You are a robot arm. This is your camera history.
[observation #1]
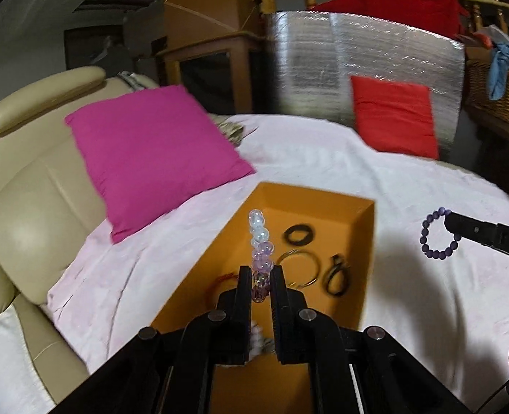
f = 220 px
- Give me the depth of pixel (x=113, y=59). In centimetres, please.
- Maybe 282.1 centimeters.
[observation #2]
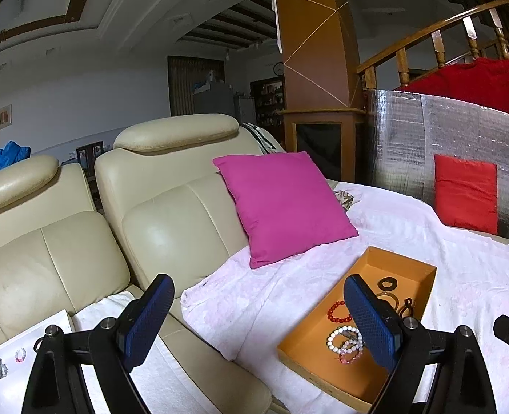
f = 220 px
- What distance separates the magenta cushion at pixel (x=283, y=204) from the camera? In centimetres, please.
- 65.6 centimeters.
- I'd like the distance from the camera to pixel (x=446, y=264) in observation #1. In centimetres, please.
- It's about 25.9 centimeters away.
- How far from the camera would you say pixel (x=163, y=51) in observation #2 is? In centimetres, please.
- 345.5 centimeters or so.
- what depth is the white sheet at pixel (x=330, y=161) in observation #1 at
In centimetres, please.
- 60.0 centimeters, roughly.
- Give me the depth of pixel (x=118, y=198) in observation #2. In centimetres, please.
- Depth: 60.8 centimeters.
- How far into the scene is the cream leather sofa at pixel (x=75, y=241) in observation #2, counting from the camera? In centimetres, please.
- Its depth is about 50.8 centimeters.
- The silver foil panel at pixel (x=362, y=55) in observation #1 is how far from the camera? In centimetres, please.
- I'd say 77.9 centimeters.
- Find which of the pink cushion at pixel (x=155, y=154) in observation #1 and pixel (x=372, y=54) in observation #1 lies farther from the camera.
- My answer is pixel (x=372, y=54) in observation #1.
